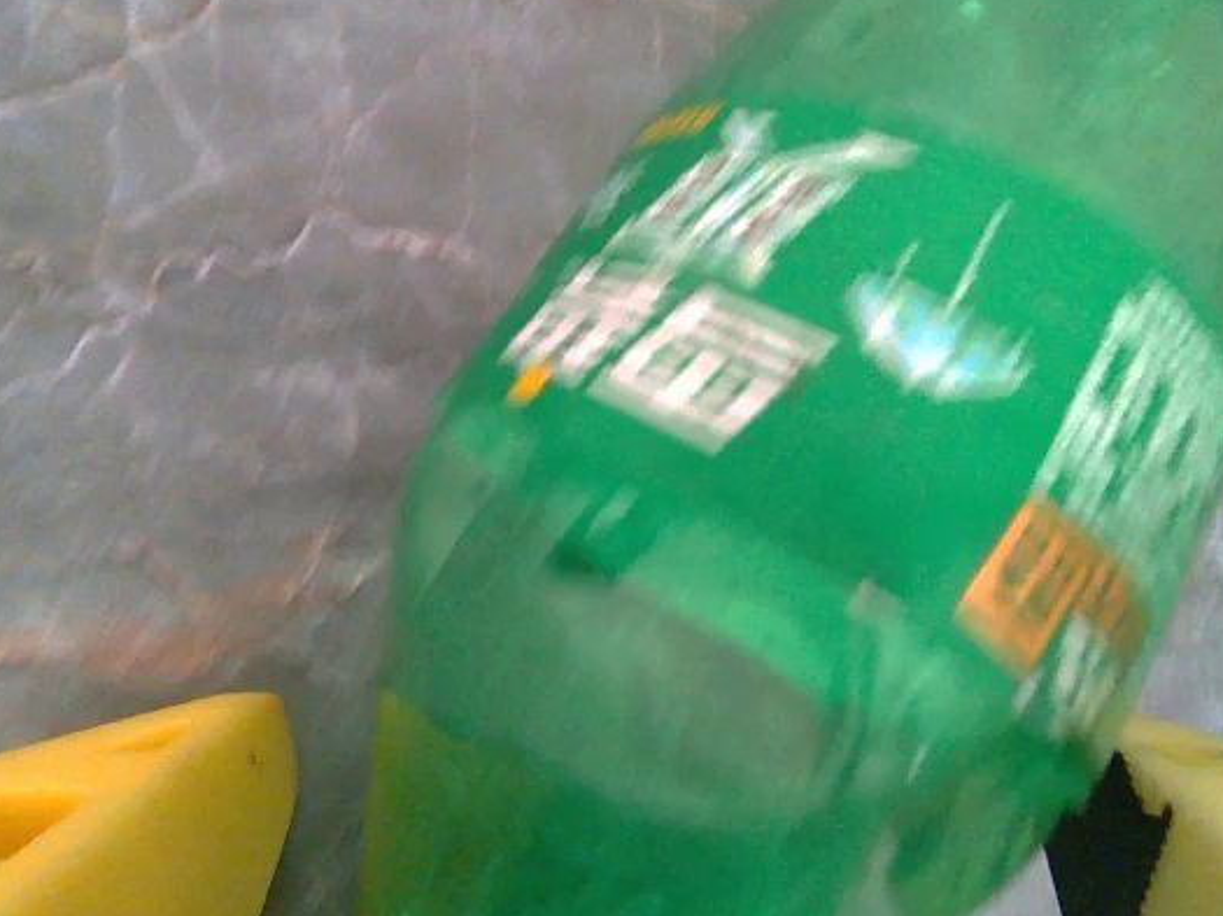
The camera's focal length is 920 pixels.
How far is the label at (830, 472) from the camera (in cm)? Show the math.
Actual size ≈ 3.7 cm
Edges: (731, 636), (1014, 170)
Size in pixels = √((1014 − 731)² + (636 − 170)²) = 545 px
Depth = focal length × actual size / size in pixels = 920 × 3.7 / 545 = 6.2 cm
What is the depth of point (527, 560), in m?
0.060
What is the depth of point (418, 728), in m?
0.064
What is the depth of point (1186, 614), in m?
0.135
